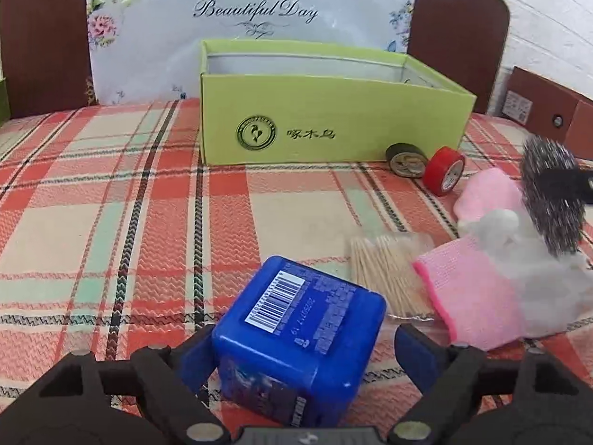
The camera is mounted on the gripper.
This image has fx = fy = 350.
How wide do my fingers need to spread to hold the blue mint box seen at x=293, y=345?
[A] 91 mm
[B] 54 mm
[B] 54 mm
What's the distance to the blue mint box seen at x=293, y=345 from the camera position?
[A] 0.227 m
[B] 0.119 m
[B] 0.119 m
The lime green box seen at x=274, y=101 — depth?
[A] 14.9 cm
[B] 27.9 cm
[B] 27.9 cm
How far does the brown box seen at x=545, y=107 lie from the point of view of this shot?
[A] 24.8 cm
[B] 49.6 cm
[B] 49.6 cm
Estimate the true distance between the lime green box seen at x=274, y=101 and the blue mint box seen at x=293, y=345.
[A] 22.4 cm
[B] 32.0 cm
[A] 22.4 cm
